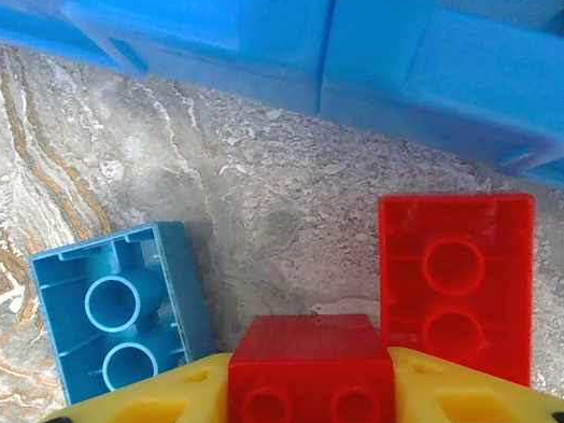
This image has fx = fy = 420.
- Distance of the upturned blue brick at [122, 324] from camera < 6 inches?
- yes
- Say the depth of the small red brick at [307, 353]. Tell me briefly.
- Maybe 3.2 inches.
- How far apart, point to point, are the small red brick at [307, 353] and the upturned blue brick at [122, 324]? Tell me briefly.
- Looks like 1.8 inches.
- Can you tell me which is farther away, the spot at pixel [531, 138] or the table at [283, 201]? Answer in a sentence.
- I'd go with the table at [283, 201].
